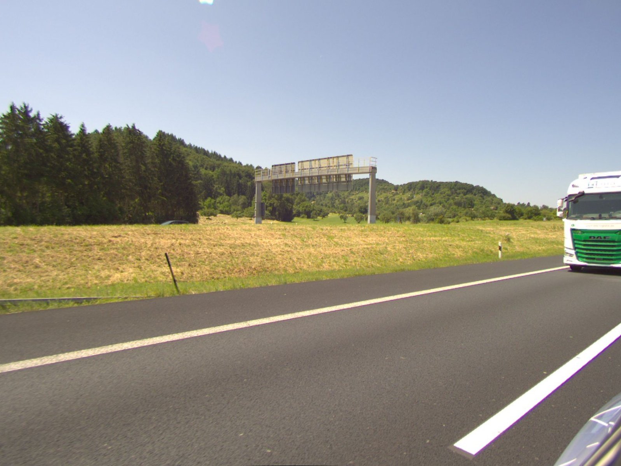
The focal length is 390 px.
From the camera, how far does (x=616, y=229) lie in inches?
568

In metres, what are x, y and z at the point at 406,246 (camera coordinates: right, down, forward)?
(5.81, 0.77, 23.67)

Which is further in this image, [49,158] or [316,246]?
[49,158]

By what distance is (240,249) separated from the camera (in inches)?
641

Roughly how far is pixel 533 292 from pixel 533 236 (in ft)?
124

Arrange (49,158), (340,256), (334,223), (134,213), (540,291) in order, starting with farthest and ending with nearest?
(134,213) → (49,158) → (334,223) → (340,256) → (540,291)

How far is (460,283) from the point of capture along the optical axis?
1114 cm

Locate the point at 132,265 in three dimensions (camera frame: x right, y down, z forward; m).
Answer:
(-5.76, 1.02, 12.25)

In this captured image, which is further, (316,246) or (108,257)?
(316,246)

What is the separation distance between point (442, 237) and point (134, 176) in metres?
67.2

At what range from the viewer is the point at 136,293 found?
8.77 metres

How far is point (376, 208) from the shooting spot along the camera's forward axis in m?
43.1

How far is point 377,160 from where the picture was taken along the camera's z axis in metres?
42.7

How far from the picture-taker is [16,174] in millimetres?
49554

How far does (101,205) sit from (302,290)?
65.7 m

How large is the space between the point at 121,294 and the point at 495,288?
30.1 ft

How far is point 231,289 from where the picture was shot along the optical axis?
390 inches

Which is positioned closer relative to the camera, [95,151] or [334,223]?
[334,223]

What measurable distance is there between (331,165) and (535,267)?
33.1 meters

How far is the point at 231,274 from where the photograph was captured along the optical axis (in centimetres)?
1359

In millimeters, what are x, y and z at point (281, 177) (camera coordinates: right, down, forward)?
(-3905, -7140, 51605)

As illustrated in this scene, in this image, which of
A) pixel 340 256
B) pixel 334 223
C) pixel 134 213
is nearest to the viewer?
pixel 340 256

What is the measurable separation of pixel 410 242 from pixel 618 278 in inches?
504
